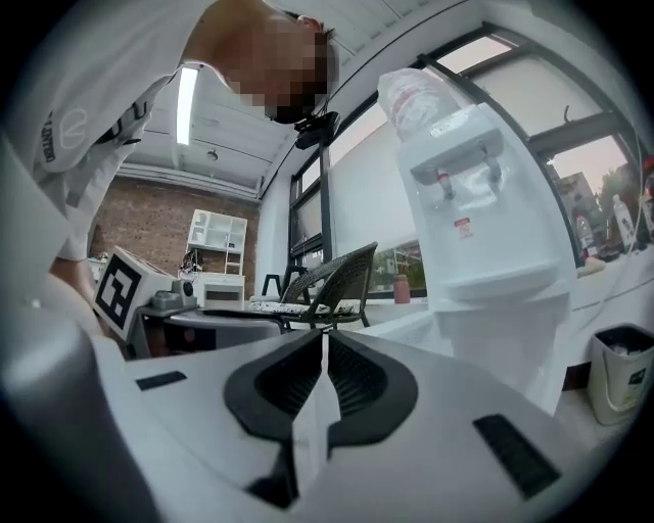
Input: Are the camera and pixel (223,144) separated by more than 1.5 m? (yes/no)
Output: yes
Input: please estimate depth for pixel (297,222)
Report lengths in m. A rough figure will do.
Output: roughly 2.44 m
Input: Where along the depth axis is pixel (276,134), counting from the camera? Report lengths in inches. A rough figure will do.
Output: roughly 81 in
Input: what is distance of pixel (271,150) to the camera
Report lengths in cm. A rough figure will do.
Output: roughly 238 cm
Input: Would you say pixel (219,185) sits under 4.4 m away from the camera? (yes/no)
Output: yes
